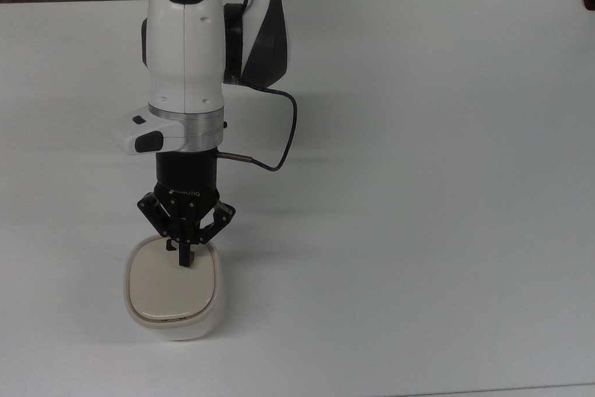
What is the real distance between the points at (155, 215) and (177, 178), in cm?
8.7
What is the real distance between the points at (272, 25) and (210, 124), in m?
0.15
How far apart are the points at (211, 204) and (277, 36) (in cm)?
22.4
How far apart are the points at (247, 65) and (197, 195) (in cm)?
17.3
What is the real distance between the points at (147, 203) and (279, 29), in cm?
27.8
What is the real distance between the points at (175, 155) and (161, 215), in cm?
11.0
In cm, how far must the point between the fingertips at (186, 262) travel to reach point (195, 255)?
2.1
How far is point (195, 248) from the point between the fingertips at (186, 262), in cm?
3.1
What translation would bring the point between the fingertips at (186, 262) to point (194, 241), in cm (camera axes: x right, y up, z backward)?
1.6, 3.2, 3.1
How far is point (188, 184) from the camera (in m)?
0.62
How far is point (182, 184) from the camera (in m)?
0.62
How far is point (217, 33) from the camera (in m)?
0.56
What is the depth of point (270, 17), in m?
0.64
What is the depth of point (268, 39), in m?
0.63
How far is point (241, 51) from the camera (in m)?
0.63
